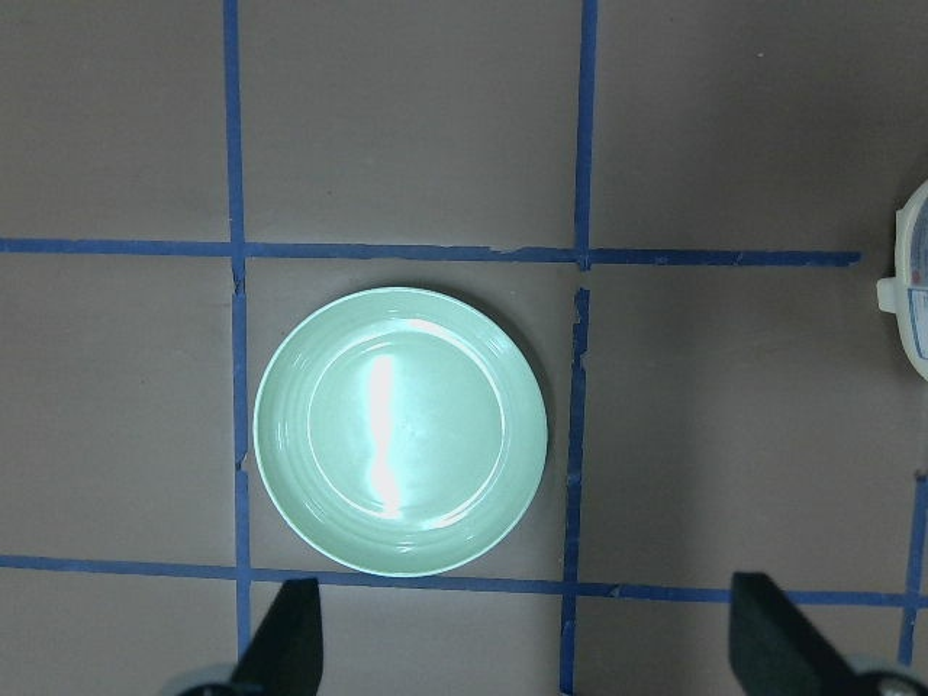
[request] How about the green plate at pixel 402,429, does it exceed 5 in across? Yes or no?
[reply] yes
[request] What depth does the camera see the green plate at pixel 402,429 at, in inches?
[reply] 19.1 in
